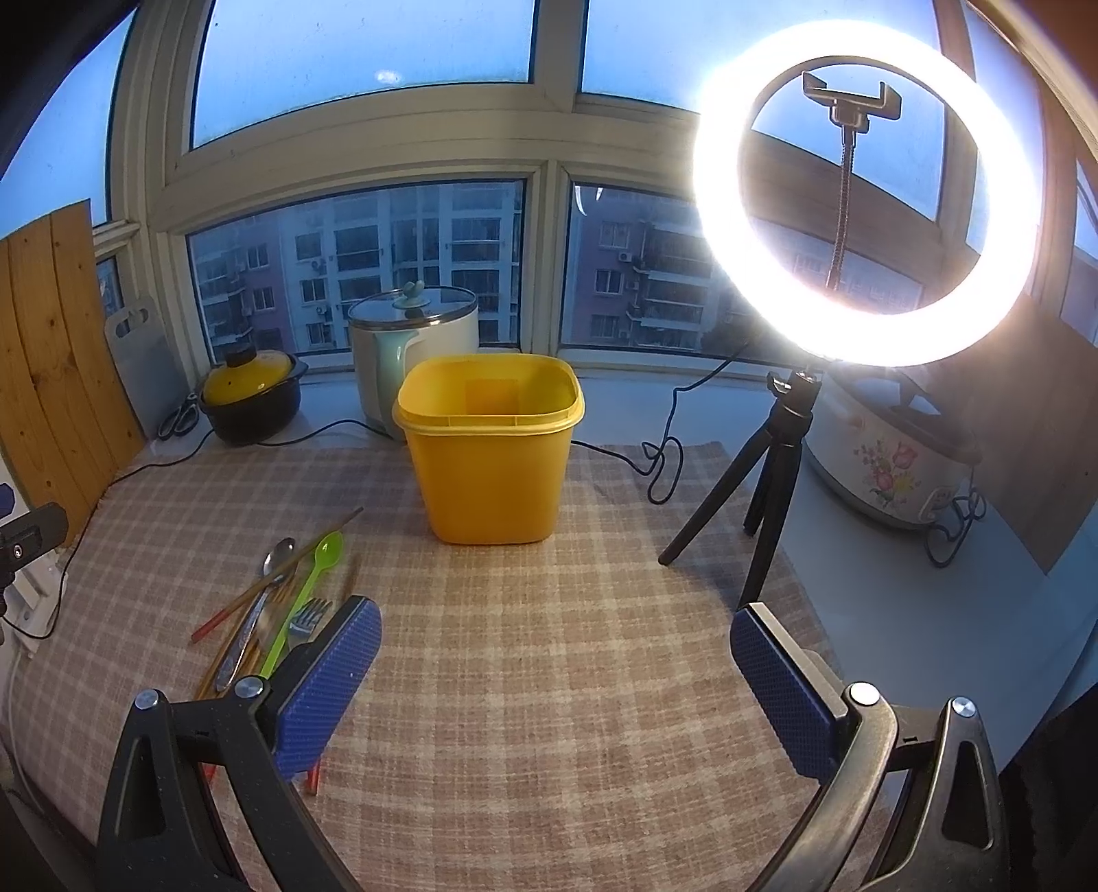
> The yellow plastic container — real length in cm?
17.1 centimeters
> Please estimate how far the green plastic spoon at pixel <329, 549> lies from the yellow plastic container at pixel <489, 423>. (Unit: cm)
20.4 centimeters
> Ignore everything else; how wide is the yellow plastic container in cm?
12.0 centimeters
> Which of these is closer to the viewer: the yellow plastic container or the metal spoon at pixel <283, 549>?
the yellow plastic container
